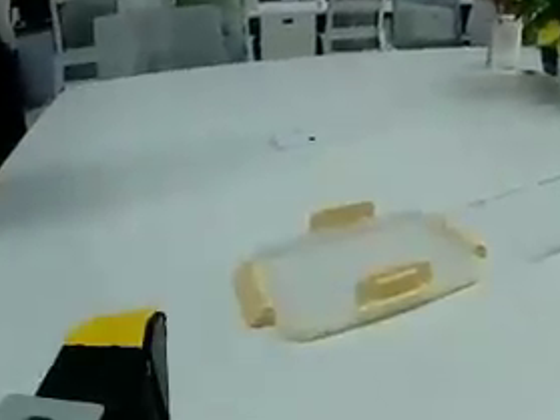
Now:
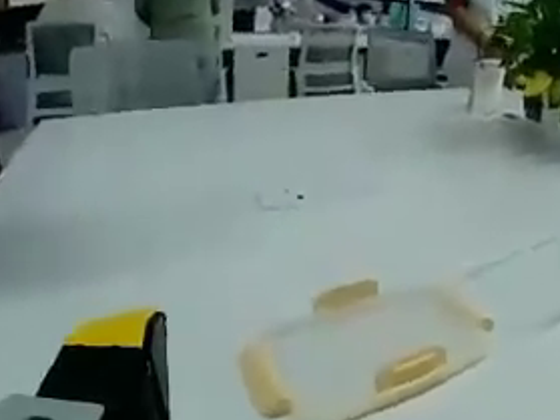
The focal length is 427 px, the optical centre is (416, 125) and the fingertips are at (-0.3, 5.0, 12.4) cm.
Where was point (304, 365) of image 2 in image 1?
[294, 280]
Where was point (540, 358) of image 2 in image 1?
[533, 285]
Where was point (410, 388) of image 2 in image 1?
[397, 303]
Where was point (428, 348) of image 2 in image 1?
[415, 263]
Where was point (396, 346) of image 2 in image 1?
[387, 265]
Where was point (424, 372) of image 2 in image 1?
[410, 287]
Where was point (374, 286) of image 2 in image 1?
[370, 208]
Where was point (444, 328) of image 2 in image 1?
[436, 250]
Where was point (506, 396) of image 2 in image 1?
[494, 318]
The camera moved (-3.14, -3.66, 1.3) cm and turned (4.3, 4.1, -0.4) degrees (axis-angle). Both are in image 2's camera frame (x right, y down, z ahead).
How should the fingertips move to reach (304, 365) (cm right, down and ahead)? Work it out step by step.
In image 1: (294, 280)
Lens distortion: too large to triangulate
Depth by eye ≈ 28.0 cm
Right of the camera ≈ -8.6 cm
Down from the camera ≈ 18.3 cm
From the fingertips = (right, down, depth) − fingertips = (-8.6, 18.3, 28.0) − (-0.3, 5.0, 12.4) = (-8.3, 13.3, 15.6) cm
Is that point where the fingertips would close? no
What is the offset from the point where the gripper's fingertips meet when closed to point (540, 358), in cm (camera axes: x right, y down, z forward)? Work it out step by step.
In image 1: (533, 285)
Lens distortion: too large to triangulate
Depth by eye ≈ 30.3 cm
Right of the camera ≈ 10.3 cm
Down from the camera ≈ 19.2 cm
From the fingertips = (right, down, depth) − fingertips = (10.3, 19.2, 30.3) − (-0.3, 5.0, 12.4) = (10.6, 14.2, 17.9) cm
Is that point where the fingertips would close? no
